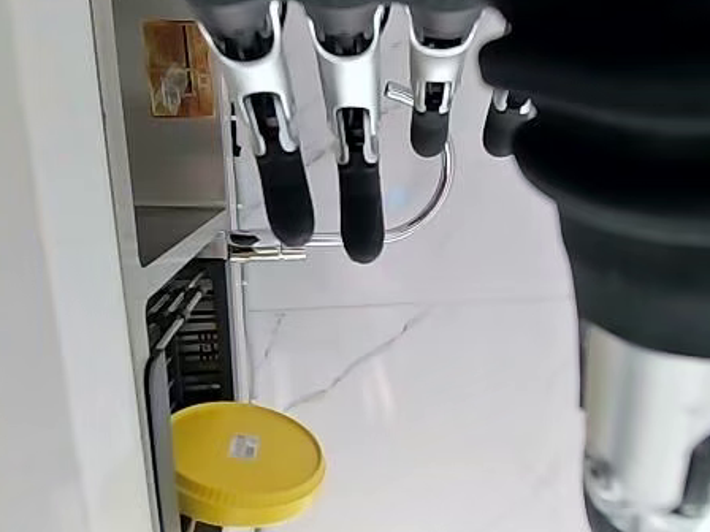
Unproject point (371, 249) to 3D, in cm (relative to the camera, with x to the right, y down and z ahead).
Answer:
(0.5, -0.5, 15.5)

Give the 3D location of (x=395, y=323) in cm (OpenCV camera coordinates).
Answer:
(7.1, 10.1, 87.0)

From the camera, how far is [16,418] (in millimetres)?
255

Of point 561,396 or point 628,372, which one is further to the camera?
point 561,396

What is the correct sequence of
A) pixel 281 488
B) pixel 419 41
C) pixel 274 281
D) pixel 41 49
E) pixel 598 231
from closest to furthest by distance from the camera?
pixel 598 231, pixel 419 41, pixel 41 49, pixel 281 488, pixel 274 281

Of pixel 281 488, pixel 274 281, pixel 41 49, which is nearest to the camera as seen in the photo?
pixel 41 49

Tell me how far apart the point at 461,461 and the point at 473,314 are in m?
0.30

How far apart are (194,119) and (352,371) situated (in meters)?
0.48

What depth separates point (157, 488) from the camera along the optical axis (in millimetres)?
347

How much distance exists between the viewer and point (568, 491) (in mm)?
973

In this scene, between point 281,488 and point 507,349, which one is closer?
point 281,488

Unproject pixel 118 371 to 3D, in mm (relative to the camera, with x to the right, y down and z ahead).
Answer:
(-128, 57, 294)

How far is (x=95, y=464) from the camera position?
0.27 meters

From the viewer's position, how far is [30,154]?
228mm

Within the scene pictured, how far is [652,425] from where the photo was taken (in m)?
0.07

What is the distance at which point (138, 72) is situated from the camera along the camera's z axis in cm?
65.3

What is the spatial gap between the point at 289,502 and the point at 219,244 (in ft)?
1.07

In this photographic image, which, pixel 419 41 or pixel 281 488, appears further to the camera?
pixel 281 488

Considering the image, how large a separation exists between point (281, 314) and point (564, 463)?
2.074ft

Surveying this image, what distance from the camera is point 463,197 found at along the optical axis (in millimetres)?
817

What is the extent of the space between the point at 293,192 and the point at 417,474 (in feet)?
2.96

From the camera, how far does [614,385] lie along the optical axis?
2.70 inches

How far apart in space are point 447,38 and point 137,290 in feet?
0.81
